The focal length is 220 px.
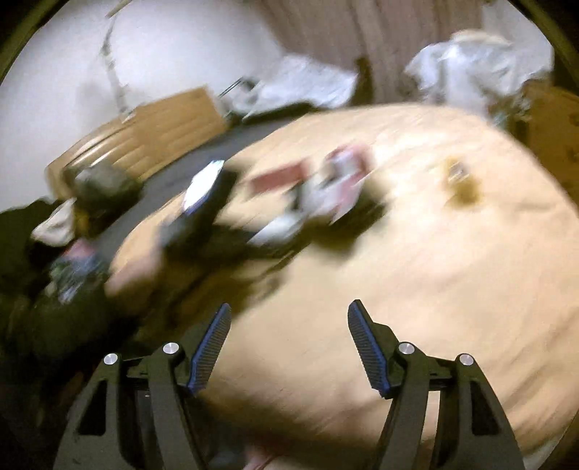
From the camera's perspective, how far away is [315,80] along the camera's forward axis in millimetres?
1775

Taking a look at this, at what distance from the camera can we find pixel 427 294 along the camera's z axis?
24.4 centimetres

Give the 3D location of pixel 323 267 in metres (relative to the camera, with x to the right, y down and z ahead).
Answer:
(0.051, 0.035, 0.338)

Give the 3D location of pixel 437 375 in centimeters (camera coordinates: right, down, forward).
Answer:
(6.0, 5.4, 6.4)

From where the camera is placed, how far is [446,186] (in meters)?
0.410

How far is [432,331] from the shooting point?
0.671ft

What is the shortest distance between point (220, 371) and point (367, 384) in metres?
0.185

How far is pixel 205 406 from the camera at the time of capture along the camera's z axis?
20.9 cm

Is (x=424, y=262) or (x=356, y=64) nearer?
(x=424, y=262)

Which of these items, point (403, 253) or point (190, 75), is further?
point (190, 75)

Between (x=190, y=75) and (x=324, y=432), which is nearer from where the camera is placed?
(x=324, y=432)

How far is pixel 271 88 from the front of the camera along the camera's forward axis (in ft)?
5.900

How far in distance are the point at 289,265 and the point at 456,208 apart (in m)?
0.346

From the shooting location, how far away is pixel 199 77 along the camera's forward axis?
55.97 inches

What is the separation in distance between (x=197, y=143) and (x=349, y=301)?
189.1 centimetres

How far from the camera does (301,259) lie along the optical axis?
0.366 m

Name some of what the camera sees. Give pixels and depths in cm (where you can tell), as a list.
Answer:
- blanket (451, 270): 25.4 cm
- wooden headboard (144, 126)

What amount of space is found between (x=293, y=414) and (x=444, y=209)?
1.384 ft
